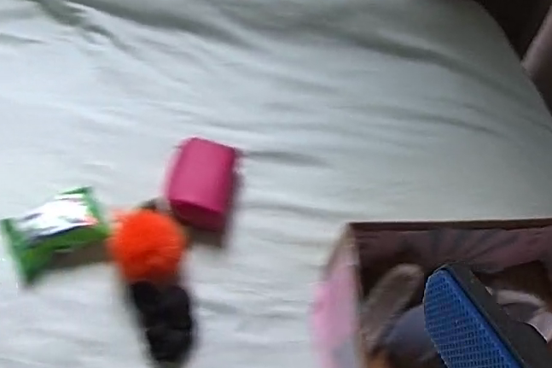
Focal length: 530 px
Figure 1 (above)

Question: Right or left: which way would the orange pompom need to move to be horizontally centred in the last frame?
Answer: right

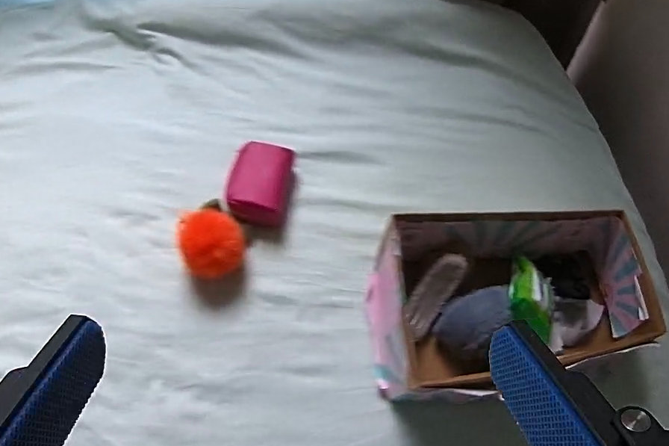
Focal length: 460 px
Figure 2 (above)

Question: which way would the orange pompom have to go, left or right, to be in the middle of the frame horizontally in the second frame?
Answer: right

